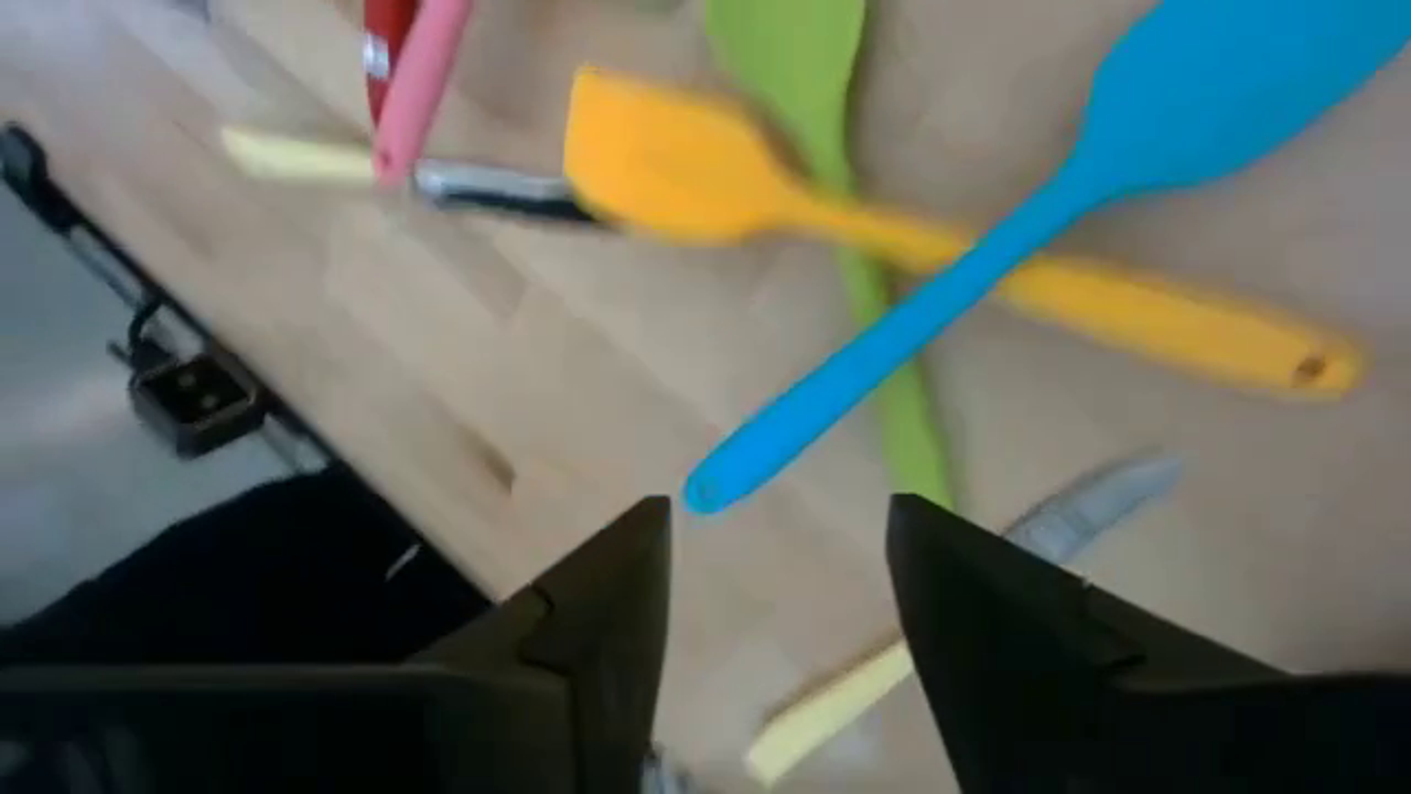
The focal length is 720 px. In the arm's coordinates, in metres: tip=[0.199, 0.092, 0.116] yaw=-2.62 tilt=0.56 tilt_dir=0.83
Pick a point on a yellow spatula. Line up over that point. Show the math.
Yellow spatula: at (878, 230)
Going straight down, the gripper lands at: (931, 333)
Offset right in the picture ≈ -0.023 m
Offset up in the picture ≈ 0.016 m
Picture right, in the arm's axes = (cos(yaw), sin(yaw)) = (cos(-2.62), sin(-2.62)) = (-0.867, -0.498)
Picture up, in the arm's axes = (-sin(yaw), cos(yaw)) = (0.498, -0.867)
Move = offset right * picture right + offset up * picture up = -0.023 * (-0.867, -0.498) + 0.016 * (0.498, -0.867) = (0.028, -0.002) m
Goal = tip + move = (0.199, 0.092) + (0.028, -0.002) = (0.227, 0.090) m
Distance to move = sqrt(0.028^2 + (-0.002)^2) = 0.028 m
Lined up already (within 0.02 m)? 0.028 >= 0.02, so no
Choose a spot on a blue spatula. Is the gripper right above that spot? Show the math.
Blue spatula: at (1037, 221)
Going straight down, the gripper lands at: (931, 333)
Offset right in the picture ≈ 0.015 m
Offset up in the picture ≈ 0.025 m
Picture right, in the arm's axes = (cos(yaw), sin(yaw)) = (cos(-2.62), sin(-2.62)) = (-0.867, -0.498)
Picture up, in the arm's axes = (-sin(yaw), cos(yaw)) = (0.498, -0.867)
Move = offset right * picture right + offset up * picture up = 0.015 * (-0.867, -0.498) + 0.025 * (0.498, -0.867) = (-0.001, -0.029) m
Goal = tip + move = (0.199, 0.092) + (-0.001, -0.029) = (0.198, 0.063) m
Distance to move = sqrt((-0.001)^2 + (-0.029)^2) = 0.029 m
Lined up (within 0.02 m)? 0.029 >= 0.02, so no
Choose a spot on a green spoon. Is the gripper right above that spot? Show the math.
Green spoon: at (849, 263)
Going straight down, the gripper lands at: (931, 333)
Offset right in the picture ≈ -0.031 m
Offset up in the picture ≈ 0.004 m
Picture right, in the arm's axes = (cos(yaw), sin(yaw)) = (cos(-2.62), sin(-2.62)) = (-0.867, -0.498)
Picture up, in the arm's axes = (-sin(yaw), cos(yaw)) = (0.498, -0.867)
Move = offset right * picture right + offset up * picture up = -0.031 * (-0.867, -0.498) + 0.004 * (0.498, -0.867) = (0.029, 0.012) m
Goal = tip + move = (0.199, 0.092) + (0.029, 0.012) = (0.228, 0.104) m
Distance to move = sqrt(0.029^2 + 0.012^2) = 0.031 m
Lined up (within 0.02 m)? 0.031 >= 0.02, so no
